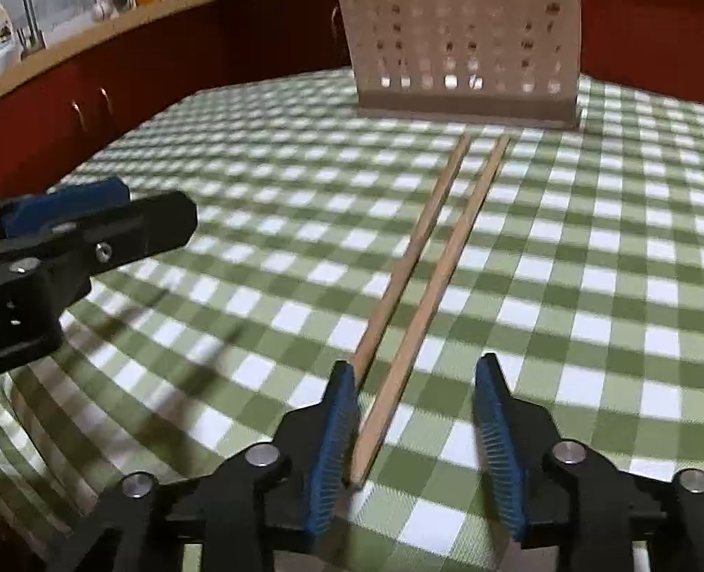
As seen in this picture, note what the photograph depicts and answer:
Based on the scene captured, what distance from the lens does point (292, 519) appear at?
0.068m

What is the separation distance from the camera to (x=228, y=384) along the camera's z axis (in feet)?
0.533

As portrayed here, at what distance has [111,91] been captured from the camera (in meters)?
0.689

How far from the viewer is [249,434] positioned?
14.3 centimetres

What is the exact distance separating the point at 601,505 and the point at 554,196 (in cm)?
18.6

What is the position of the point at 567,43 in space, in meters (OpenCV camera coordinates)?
(0.139, -0.163, 0.227)

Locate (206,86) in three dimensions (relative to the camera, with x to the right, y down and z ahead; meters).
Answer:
(-0.349, -0.450, 0.878)

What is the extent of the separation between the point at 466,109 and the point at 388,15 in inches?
3.67

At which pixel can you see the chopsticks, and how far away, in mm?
[447, 267], 180 mm

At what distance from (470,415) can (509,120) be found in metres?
0.234

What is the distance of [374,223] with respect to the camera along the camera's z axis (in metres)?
0.222

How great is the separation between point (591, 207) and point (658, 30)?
0.500 meters

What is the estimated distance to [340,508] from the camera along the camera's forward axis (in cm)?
11.6

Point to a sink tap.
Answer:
[29, 4]

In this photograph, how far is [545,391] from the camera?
128mm

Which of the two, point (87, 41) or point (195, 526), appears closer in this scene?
point (195, 526)

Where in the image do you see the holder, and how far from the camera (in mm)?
(461, 36), 255 mm

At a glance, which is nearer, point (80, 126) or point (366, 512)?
point (366, 512)

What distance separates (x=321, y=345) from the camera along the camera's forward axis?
16.7 cm

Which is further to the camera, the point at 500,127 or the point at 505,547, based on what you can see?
the point at 500,127
